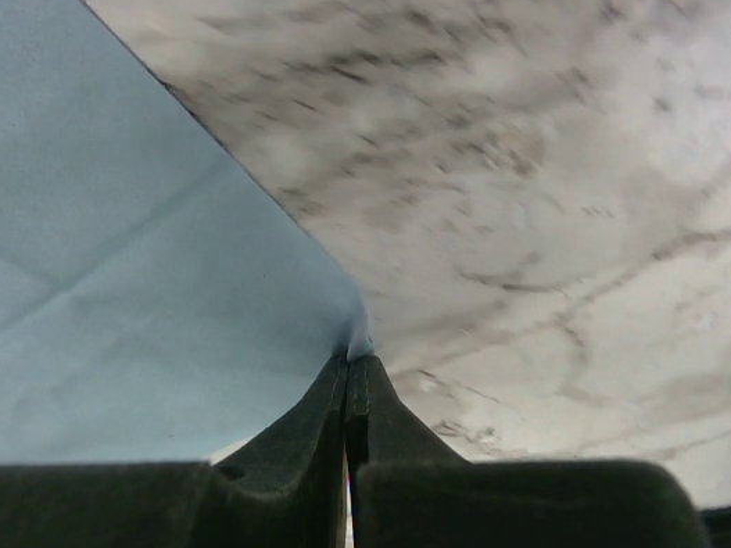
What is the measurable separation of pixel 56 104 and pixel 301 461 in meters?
0.071

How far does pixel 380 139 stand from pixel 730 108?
70 millimetres

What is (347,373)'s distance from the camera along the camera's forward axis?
0.127 meters

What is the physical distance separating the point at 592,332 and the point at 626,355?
20 mm

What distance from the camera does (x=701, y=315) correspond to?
153mm

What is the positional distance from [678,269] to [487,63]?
3.23 inches

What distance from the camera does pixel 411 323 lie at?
0.466 ft

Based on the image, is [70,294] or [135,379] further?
[135,379]

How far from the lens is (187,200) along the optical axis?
108mm

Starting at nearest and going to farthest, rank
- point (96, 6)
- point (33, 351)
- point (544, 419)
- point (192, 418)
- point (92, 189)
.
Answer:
1. point (96, 6)
2. point (92, 189)
3. point (33, 351)
4. point (192, 418)
5. point (544, 419)

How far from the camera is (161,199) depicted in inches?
4.20

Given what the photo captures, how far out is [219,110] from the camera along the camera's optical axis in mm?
96

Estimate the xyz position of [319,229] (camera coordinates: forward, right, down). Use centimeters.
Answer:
(11.7, -1.0, -0.9)

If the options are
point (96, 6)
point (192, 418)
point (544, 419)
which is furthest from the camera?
point (544, 419)

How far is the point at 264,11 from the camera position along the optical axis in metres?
0.086

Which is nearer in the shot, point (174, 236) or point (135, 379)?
point (174, 236)

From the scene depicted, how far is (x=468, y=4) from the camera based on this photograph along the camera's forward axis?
8.8 centimetres

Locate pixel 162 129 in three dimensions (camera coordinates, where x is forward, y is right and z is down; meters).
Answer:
(0.097, -0.036, -0.025)

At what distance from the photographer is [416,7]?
0.288 feet

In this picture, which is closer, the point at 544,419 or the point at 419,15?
the point at 419,15

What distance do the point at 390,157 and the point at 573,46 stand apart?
0.037 m

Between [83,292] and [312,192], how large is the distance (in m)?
0.056

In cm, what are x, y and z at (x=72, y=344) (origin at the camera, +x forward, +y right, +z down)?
(13.2, -7.1, 1.7)
